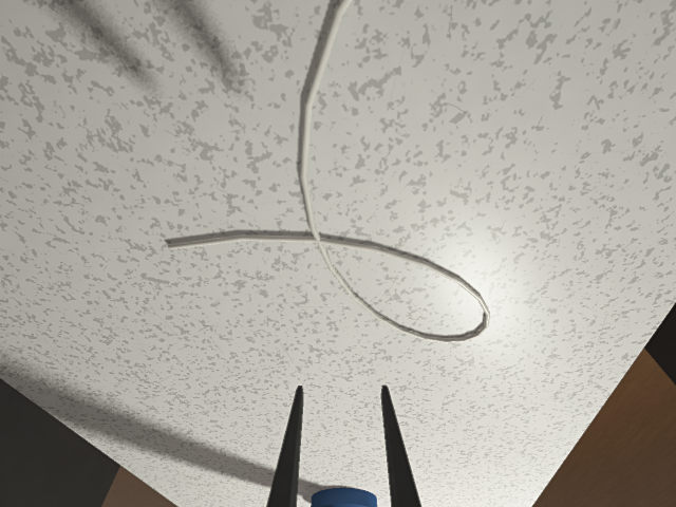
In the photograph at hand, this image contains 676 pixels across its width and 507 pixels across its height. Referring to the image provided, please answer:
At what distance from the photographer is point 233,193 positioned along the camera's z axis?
167 millimetres

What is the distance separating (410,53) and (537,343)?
21.4 cm

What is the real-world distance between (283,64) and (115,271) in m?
0.157

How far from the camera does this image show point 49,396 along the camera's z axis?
0.294m

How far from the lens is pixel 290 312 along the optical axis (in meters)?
0.222

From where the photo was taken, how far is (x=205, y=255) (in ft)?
0.631

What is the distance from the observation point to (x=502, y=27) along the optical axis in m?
0.124

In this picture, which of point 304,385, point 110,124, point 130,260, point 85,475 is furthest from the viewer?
point 85,475

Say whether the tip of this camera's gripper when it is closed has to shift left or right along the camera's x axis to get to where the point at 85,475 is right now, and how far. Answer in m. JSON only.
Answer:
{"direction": "left", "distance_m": 0.417}

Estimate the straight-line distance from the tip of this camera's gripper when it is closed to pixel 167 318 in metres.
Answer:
0.155

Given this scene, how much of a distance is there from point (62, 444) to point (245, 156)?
62.7 centimetres

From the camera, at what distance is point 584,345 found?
0.241 metres

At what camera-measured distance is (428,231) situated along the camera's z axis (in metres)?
0.181

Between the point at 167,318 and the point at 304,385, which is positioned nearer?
the point at 167,318

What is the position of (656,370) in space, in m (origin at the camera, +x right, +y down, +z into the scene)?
(1.718, 0.630, 1.801)

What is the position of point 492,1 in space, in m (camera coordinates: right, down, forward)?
(0.055, -0.090, 0.119)

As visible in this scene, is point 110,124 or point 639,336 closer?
point 110,124

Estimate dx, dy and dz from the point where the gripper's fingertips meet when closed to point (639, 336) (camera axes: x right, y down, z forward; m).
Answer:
(0.210, 0.006, 0.107)

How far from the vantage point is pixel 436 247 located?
187mm

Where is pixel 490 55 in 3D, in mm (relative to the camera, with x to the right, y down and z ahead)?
(59, -77, 129)

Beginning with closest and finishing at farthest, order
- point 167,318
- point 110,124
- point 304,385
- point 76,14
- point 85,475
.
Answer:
point 76,14, point 110,124, point 167,318, point 304,385, point 85,475

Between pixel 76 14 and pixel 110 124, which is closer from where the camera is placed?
pixel 76 14

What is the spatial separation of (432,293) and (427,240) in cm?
4.2

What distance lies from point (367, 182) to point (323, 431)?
27.1 cm

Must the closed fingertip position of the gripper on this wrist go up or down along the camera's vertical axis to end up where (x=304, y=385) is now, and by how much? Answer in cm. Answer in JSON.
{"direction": "down", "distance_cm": 5.7}

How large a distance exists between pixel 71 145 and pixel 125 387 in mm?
216

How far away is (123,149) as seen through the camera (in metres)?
0.154
